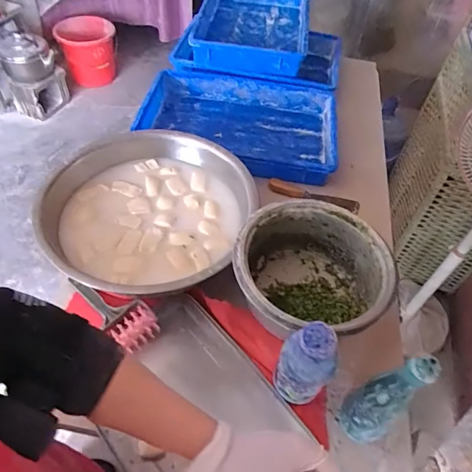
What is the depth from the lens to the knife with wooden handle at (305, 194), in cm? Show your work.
Opposite edges: (267, 184), (359, 209)
Physical size parallel to the image plane ≈ 21.0 cm
Size in pixels = √((359 − 267)² + (209 − 184)²) = 95 px
Focal length ≈ 410 px
Depth = focal length × physical size ÷ size in pixels = 410 × 21.0 ÷ 95 = 90.6 cm
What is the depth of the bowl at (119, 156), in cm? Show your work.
Opposite edges: (33, 208), (257, 208)
Physical size parallel to the image plane ≈ 41.6 cm
Size in pixels = 257 − 33 = 224 px
Depth = focal length × physical size ÷ size in pixels = 410 × 41.6 ÷ 224 = 76.1 cm
